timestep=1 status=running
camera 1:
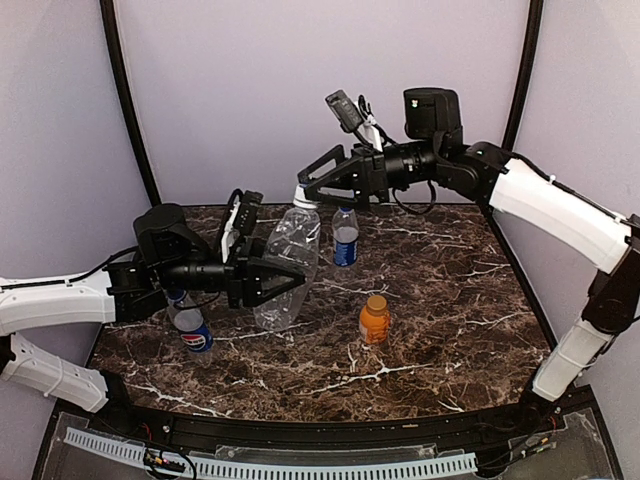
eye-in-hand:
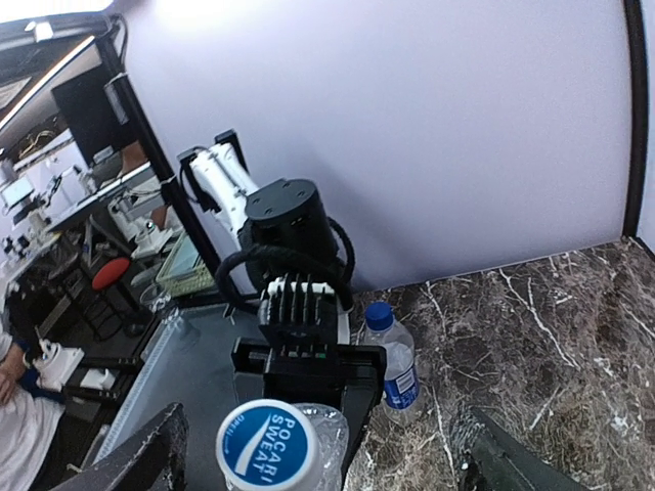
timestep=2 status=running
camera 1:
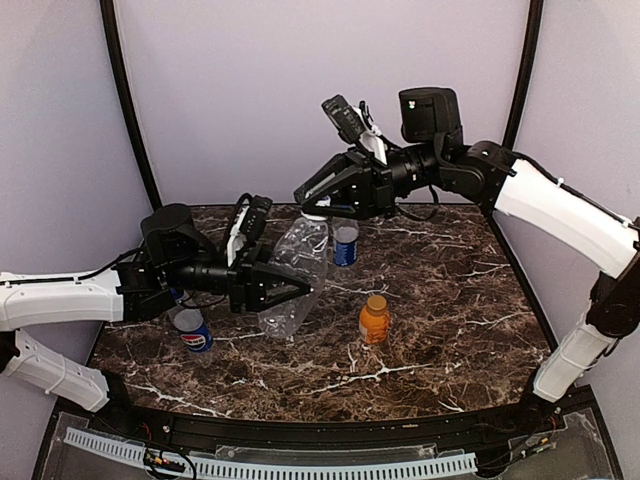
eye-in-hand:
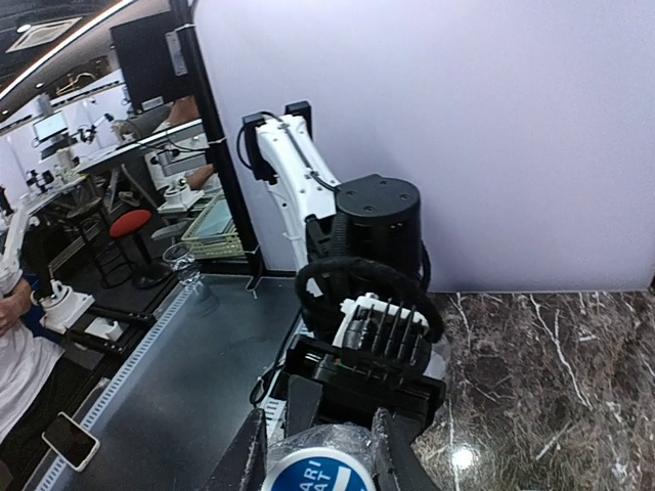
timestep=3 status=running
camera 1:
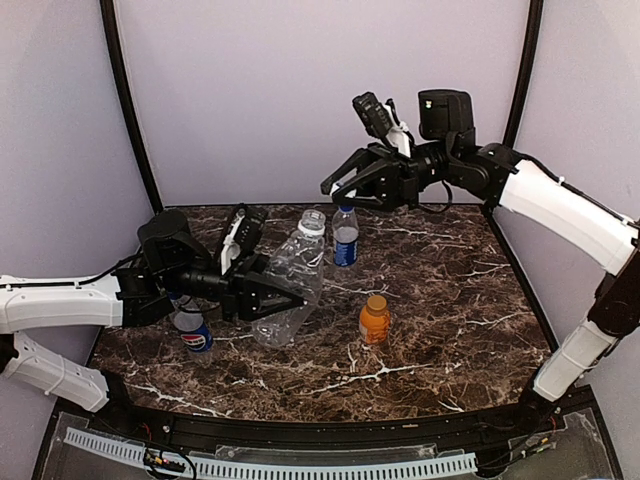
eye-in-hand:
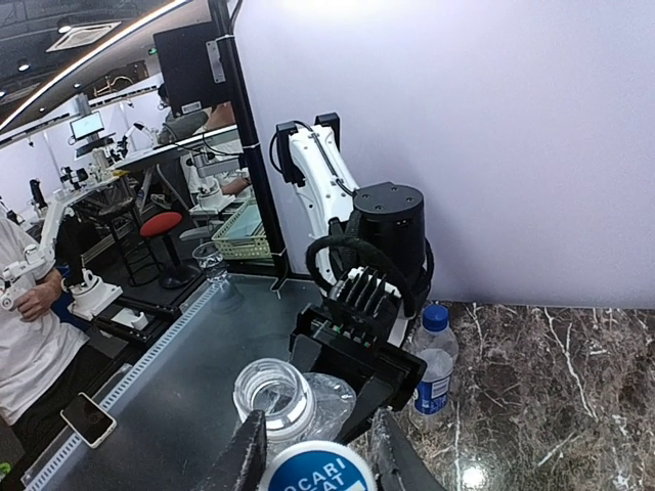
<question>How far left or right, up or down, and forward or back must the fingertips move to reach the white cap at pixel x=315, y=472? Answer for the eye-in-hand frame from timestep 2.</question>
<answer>left by 1 millimeter / down by 2 millimeters / back by 15 millimeters</answer>
